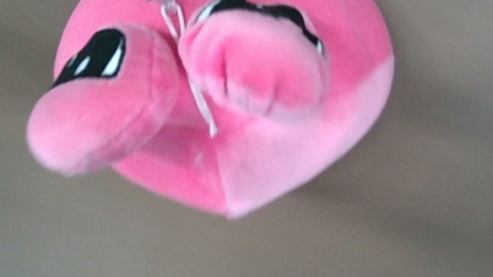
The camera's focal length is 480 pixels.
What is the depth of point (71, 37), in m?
0.216
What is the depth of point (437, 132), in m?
0.339
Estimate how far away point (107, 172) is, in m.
0.381
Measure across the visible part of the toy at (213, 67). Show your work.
Real size ≈ 16.3 cm
Endpoints: (65, 29), (381, 111)
Size in the image = √((381 − 65)² + (111 − 29)²) = 326 px
